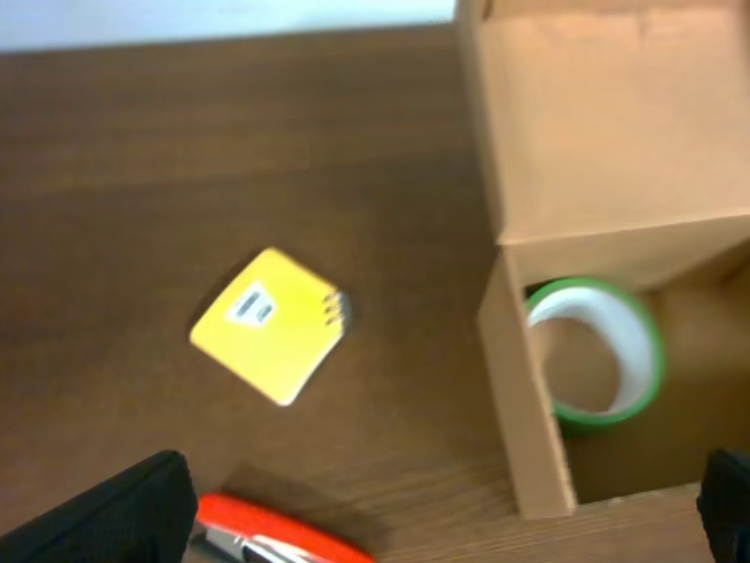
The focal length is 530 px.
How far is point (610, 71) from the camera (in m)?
0.300
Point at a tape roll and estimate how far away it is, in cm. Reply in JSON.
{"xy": [587, 300], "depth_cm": 33.5}
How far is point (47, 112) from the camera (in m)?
0.414
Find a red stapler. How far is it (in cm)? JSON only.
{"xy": [254, 541], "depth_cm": 28.1}
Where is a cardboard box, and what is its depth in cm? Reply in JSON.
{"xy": [670, 128], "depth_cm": 29.9}
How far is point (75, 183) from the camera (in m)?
0.389
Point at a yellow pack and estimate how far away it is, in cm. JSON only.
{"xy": [268, 329], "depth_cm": 33.6}
